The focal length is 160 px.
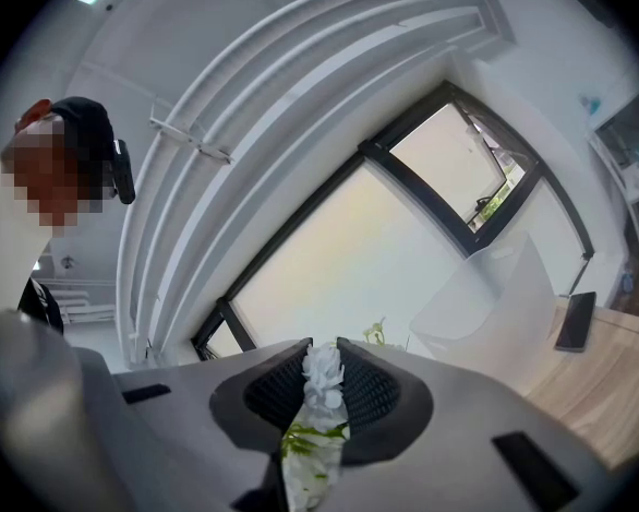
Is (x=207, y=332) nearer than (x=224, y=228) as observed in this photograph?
No

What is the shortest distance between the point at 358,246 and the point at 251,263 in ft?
2.521

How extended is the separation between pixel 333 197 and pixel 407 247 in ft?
1.779

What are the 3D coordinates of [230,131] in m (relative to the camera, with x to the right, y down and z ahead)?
(-0.394, -0.543, 0.571)

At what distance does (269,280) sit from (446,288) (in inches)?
42.07

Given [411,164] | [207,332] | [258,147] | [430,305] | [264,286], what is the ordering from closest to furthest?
[430,305]
[258,147]
[411,164]
[264,286]
[207,332]

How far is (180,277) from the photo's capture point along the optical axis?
3.438 feet

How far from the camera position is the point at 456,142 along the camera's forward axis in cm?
75.1

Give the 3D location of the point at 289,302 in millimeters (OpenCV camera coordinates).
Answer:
(-210, 326, 1109)

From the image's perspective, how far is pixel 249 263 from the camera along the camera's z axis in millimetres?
1166

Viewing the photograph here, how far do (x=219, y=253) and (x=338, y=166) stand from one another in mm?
900

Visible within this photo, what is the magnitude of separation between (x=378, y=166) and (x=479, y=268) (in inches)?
29.03

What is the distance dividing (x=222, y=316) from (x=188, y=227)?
81.0cm

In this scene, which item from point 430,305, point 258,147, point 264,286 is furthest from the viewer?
point 264,286

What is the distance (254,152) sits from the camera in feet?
2.438

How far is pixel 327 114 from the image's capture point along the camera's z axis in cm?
70.0

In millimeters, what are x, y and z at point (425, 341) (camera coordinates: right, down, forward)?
(251, 203, 320)

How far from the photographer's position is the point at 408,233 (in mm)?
837

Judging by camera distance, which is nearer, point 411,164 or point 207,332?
point 411,164

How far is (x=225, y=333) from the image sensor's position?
53.94 inches

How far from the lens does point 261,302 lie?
120.4 cm

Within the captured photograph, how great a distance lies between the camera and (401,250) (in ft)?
2.788

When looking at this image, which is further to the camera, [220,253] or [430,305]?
[220,253]
